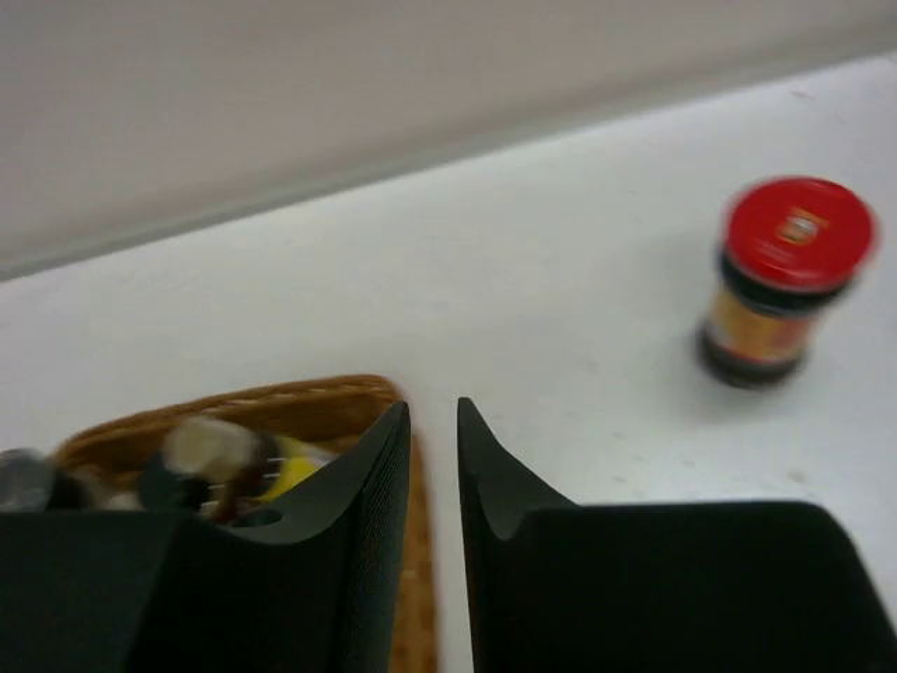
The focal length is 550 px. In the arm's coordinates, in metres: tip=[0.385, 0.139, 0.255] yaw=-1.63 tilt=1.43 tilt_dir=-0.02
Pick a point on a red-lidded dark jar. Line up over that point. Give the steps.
Red-lidded dark jar: pixel (799, 241)
Going straight down, the gripper lands at: (548, 562)
Error right in the picture ≈ 0.149 m
Error up in the picture ≈ 0.113 m
Picture right, in the arm's axes = (cos(yaw), sin(yaw)) = (cos(-1.63), sin(-1.63)) = (-0.059, -0.998)
Picture up, in the arm's axes = (-sin(yaw), cos(yaw)) = (0.998, -0.059)
Move = error right × picture right + error up × picture up = 0.149 × (-0.059, -0.998) + 0.113 × (0.998, -0.059) = (0.104, -0.155) m
Goal = tip + move = (0.385, 0.139) + (0.104, -0.155) = (0.489, -0.016) m
Length of the move = √(0.104² + (-0.155)²) = 0.187 m
Already lined up (within 0.02 m)? 0.187 ≥ 0.02, so no
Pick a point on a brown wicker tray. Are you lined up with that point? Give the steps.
Brown wicker tray: pixel (328, 412)
Going straight down, the gripper lands at: (548, 562)
Error right in the picture ≈ -0.139 m
Error up in the picture ≈ 0.100 m
Picture right, in the arm's axes = (cos(yaw), sin(yaw)) = (cos(-1.63), sin(-1.63)) = (-0.059, -0.998)
Picture up, in the arm's axes = (-sin(yaw), cos(yaw)) = (0.998, -0.059)
Move = error right × picture right + error up × picture up = -0.139 × (-0.059, -0.998) + 0.100 × (0.998, -0.059) = (0.108, 0.133) m
Goal = tip + move = (0.385, 0.139) + (0.108, 0.133) = (0.493, 0.272) m
Length of the move = √(0.108² + 0.133²) = 0.171 m
Lined up (within 0.02 m)? 0.171 ≥ 0.02, so no
